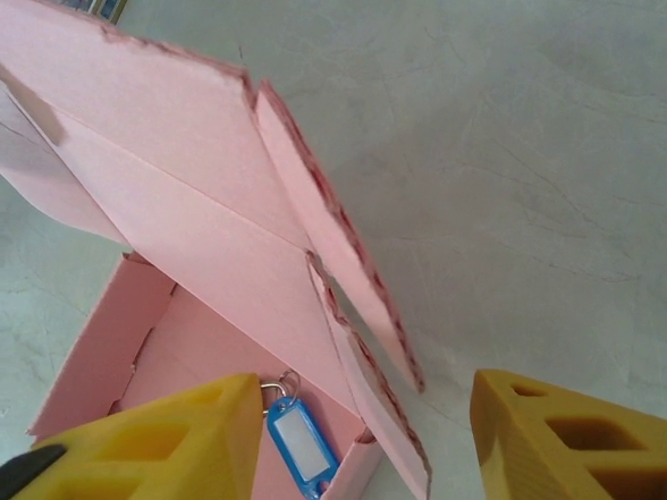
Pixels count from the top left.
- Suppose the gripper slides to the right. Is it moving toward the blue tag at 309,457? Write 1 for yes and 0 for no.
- 0
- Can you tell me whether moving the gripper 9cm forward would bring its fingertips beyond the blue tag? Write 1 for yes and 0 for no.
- 1
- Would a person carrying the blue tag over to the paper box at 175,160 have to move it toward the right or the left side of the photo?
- Left.
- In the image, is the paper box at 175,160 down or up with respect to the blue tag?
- Up.
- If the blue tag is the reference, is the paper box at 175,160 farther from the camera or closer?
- Closer.
